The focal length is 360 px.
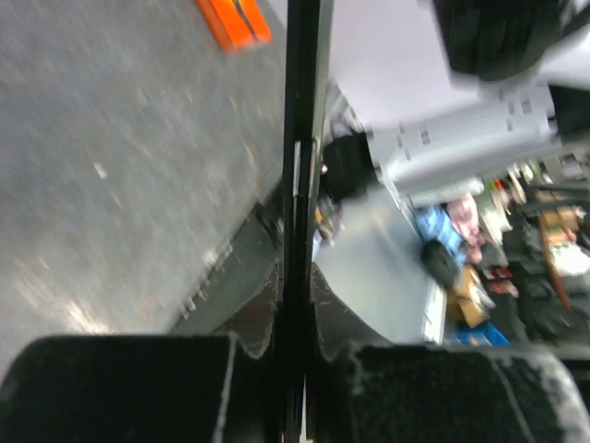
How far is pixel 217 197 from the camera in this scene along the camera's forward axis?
445mm

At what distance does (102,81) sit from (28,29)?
6.8 centimetres

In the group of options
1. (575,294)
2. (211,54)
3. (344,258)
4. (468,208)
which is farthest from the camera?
(575,294)

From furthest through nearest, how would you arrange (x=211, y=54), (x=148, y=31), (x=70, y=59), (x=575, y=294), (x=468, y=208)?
1. (x=575, y=294)
2. (x=468, y=208)
3. (x=211, y=54)
4. (x=148, y=31)
5. (x=70, y=59)

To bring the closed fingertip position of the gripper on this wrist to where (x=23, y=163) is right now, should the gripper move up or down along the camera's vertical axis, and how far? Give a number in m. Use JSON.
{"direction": "up", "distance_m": 0.068}

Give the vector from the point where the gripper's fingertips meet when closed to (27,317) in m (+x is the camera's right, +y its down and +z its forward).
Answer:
(-0.209, 0.053, 0.126)

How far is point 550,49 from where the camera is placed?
181mm

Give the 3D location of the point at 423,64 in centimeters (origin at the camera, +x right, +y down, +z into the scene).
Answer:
(22.9, -29.4, 66.7)

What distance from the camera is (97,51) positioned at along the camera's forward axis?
36.8 cm

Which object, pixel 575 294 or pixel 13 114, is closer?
pixel 13 114

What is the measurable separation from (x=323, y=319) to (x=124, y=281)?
0.305 metres

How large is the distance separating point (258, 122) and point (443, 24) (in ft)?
1.201

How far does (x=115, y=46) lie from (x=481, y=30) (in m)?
0.369

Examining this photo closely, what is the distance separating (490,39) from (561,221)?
341.6 cm

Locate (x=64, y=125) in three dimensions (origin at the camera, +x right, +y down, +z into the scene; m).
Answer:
(-0.216, -0.089, 0.328)

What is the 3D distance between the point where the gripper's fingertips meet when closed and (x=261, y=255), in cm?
33.2

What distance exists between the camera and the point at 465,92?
27.02 inches

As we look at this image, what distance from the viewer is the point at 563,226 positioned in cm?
289.8

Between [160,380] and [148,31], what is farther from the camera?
[148,31]

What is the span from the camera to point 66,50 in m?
0.344

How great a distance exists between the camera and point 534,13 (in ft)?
0.550

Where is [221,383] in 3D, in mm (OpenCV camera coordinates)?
(-7, 14, 31)

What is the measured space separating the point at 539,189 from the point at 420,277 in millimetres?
661

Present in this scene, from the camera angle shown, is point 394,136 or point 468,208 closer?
point 394,136

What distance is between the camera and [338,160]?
0.464 metres

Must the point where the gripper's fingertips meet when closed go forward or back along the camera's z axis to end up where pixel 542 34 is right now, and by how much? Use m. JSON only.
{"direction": "forward", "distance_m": 0.021}

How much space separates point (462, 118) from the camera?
40.5cm
